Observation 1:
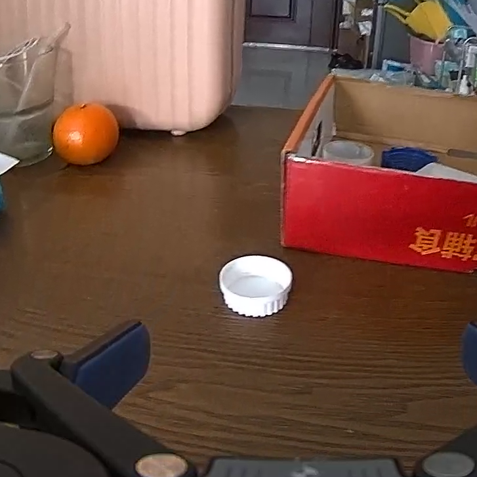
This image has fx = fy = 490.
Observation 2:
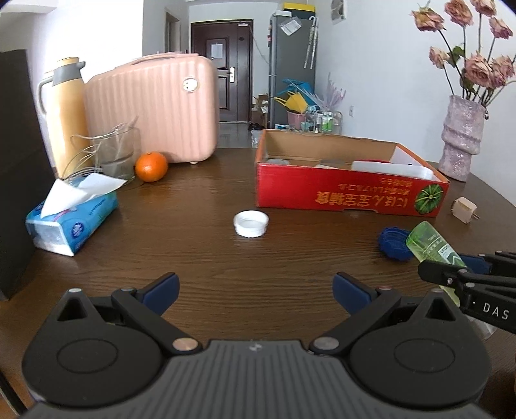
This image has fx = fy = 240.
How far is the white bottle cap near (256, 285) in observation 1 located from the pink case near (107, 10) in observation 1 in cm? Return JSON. {"answer_cm": 31.7}
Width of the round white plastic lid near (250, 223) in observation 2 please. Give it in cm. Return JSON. {"answer_cm": 4.3}
